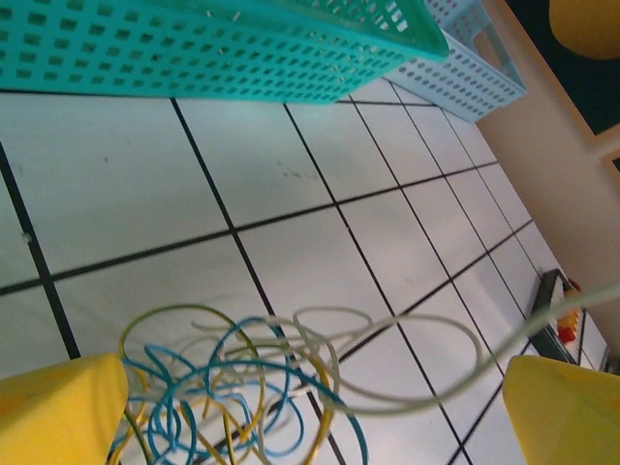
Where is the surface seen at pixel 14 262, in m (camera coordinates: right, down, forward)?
(-0.125, 0.012, 0.160)

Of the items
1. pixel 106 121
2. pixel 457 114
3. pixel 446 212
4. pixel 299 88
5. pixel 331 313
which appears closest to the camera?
pixel 106 121

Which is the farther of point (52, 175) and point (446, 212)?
point (446, 212)

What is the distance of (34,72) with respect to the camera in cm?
17.6

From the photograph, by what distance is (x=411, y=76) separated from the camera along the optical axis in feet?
1.49

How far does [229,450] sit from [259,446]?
15mm

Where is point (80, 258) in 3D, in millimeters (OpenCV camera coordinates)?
(-106, 11, 177)

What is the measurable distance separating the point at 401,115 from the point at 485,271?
19.9 centimetres

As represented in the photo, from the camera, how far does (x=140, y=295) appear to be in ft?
0.61

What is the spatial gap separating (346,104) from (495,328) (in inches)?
10.41

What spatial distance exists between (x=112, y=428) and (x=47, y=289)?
10.2 centimetres

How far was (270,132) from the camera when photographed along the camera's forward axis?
0.29 meters

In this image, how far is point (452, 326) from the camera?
1.084ft

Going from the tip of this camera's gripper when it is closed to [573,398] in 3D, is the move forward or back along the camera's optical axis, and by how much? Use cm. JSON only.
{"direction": "back", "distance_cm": 2.2}

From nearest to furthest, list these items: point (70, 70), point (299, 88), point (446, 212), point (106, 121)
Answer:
point (70, 70), point (106, 121), point (299, 88), point (446, 212)

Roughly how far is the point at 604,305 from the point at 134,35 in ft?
2.29

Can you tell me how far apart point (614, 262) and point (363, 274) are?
492 millimetres

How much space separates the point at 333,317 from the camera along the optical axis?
0.25 meters

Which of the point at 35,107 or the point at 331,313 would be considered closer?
the point at 35,107

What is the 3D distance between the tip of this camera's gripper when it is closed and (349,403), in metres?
0.16

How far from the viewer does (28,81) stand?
182mm

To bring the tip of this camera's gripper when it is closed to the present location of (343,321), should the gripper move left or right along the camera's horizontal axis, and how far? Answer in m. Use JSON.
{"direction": "right", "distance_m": 0.022}

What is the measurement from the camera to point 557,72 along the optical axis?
0.56m

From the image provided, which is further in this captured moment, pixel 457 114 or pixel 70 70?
pixel 457 114

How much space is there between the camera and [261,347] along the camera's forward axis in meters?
0.21

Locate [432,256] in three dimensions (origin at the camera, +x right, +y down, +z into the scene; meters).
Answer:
(0.116, 0.020, 0.357)

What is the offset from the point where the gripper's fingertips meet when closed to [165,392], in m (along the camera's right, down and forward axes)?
(-0.066, 0.037, 0.077)
